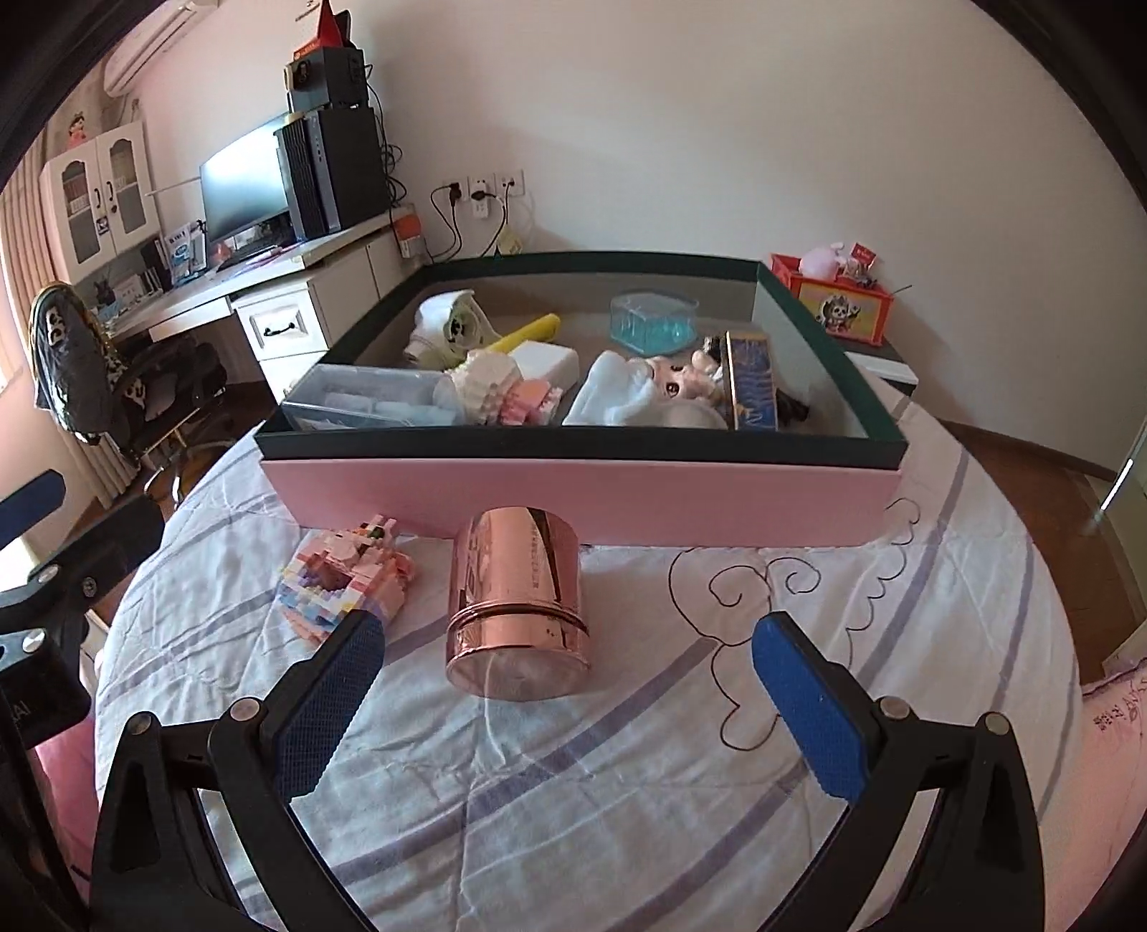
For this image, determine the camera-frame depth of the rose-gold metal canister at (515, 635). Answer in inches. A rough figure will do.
5
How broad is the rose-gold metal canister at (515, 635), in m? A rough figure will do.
0.04
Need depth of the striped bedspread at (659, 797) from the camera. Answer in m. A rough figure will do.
0.11
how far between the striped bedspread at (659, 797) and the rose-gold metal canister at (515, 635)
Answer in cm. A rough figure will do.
7
